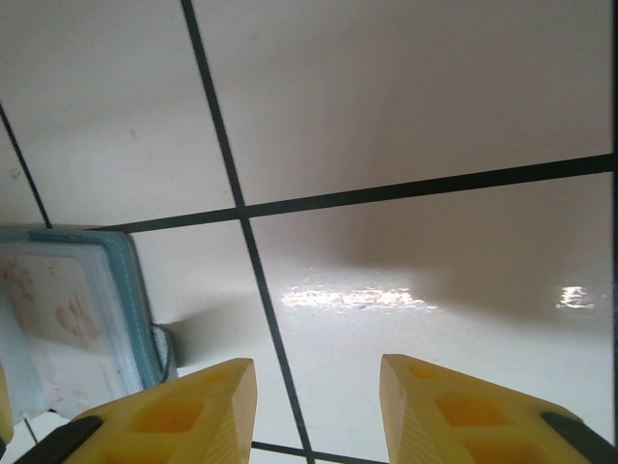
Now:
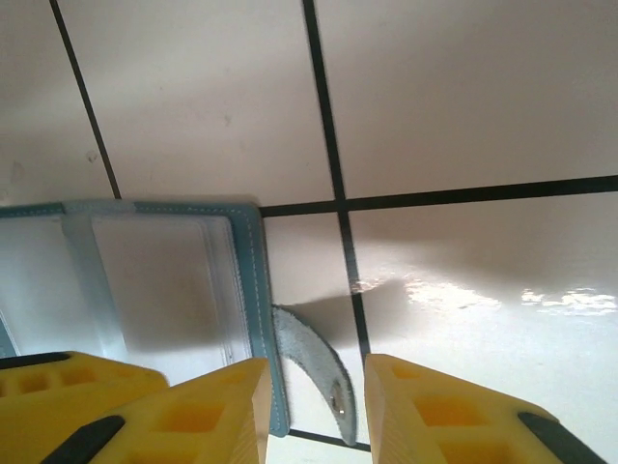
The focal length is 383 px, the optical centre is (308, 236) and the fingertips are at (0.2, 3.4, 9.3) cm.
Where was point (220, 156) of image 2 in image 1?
[129, 169]
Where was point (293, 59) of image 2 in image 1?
[182, 73]
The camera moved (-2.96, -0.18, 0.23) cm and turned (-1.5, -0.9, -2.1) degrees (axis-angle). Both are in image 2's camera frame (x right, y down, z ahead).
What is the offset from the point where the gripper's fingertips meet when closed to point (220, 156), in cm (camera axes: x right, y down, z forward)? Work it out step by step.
Same point in image 1: (129, 169)
Lens distortion: small
Without the rotation = (129, 169) rotated by (1.5, 0.9, 2.1) degrees = (138, 153)
Disparity in x = 138 - 220 = -82 px
Pixels from centre = 138 - 308 = -170 px
Depth = (focal length * move right - pixels from centre * move ahead) / disparity = (383 * (-2.96) - (-170) * 0.23) / (-82) = (-1133.68 - (-39.1)) / (-82) = -1094.58 / (-82) = 13.3 cm
Right of the camera = (x - centre x) * depth / focal length = (220 - 308) * 13.3 / 383 = -3.1 cm
Down from the camera = (y - centre y) * depth / focal length = (156 - 236) * 13.3 / 383 = -2.8 cm
From the fingertips = (right, down, depth) - fingertips = (-3.1, -2.8, 13.3) - (0.2, 3.4, 9.3) = (-3.3, -6.2, 4.0) cm
Is that point where the fingertips would close? no
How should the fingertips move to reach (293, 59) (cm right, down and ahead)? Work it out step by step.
Same point in image 1: (182, 73)
Lens distortion: small
Without the rotation = (182, 73) rotated by (1.5, 0.9, 2.1) degrees = (193, 57)
Disparity in x = 193 - 293 = -100 px
Pixels from centre = 193 - 308 = -115 px
Depth = (focal length * move right - pixels from centre * move ahead) / disparity = (383 * (-2.96) - (-115) * 0.23) / (-100) = (-1133.68 - (-26.45)) / (-100) = -1107.23 / (-100) = 11.1 cm
Right of the camera = (x - centre x) * depth / focal length = (293 - 308) * 11.1 / 383 = -0.4 cm
Down from the camera = (y - centre y) * depth / focal length = (59 - 236) * 11.1 / 383 = -5.1 cm
From the fingertips = (right, down, depth) - fingertips = (-0.4, -5.1, 11.1) - (0.2, 3.4, 9.3) = (-0.6, -8.5, 1.8) cm
Is that point where the fingertips would close? no
